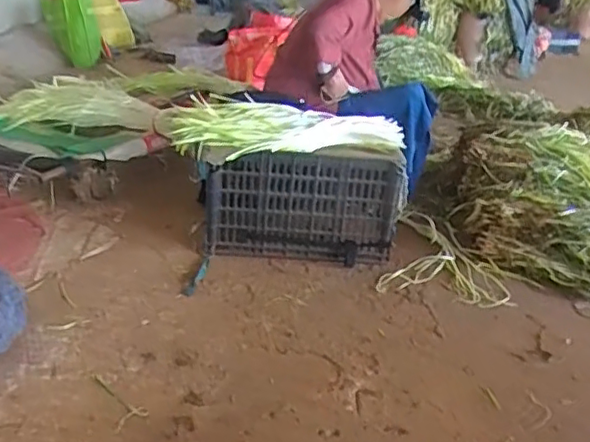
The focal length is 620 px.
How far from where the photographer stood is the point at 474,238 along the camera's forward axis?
178.6 cm

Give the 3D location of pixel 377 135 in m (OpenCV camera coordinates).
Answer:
(0.220, -0.228, 1.638)

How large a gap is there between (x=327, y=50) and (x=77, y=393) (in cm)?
118.1

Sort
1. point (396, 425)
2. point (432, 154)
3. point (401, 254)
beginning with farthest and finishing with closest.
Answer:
point (432, 154) → point (401, 254) → point (396, 425)

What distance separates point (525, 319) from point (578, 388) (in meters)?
0.250

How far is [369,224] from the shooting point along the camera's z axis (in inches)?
64.55

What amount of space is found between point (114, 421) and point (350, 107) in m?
1.166

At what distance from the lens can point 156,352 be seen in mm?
1247

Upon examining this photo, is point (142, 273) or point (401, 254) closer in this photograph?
point (142, 273)

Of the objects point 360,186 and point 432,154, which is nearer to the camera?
point 360,186

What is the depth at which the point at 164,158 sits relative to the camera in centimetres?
192.7

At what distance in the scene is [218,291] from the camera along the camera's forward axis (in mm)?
1502

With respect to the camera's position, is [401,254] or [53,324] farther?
[401,254]

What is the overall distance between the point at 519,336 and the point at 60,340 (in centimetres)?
100.4

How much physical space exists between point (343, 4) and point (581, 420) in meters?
1.266

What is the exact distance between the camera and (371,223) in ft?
5.370

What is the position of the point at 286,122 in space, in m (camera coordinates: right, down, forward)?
(-0.022, -0.258, 1.612)

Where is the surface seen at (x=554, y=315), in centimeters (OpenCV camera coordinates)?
(63.1, 23.0, 149.7)

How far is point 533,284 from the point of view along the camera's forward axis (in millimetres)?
1644

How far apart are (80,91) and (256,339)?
3.246ft

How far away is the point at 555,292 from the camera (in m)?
1.608

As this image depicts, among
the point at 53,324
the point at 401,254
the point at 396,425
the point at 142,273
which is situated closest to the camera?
the point at 396,425

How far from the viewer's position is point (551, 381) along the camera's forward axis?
4.148ft
